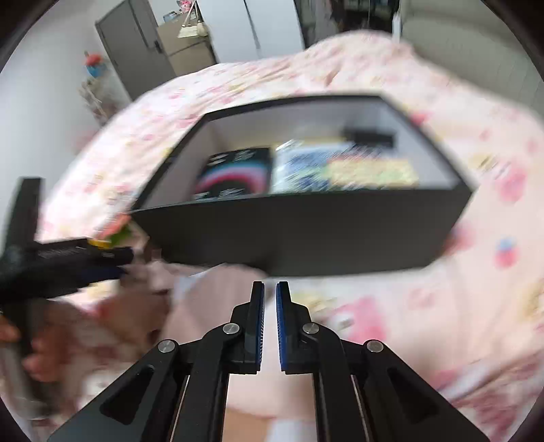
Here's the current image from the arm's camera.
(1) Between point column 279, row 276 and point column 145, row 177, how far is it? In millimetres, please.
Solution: Best guess: 375 mm.
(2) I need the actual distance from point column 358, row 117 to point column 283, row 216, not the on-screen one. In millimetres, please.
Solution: Just about 259 mm.
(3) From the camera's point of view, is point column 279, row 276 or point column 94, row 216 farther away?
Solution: Point column 94, row 216 sits farther back.
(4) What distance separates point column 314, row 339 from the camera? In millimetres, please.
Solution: The camera is 72 mm from point column 314, row 339.
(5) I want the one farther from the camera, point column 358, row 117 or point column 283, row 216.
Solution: Point column 358, row 117 lies farther out.
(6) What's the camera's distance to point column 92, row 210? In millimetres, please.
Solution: It's about 373 mm away.
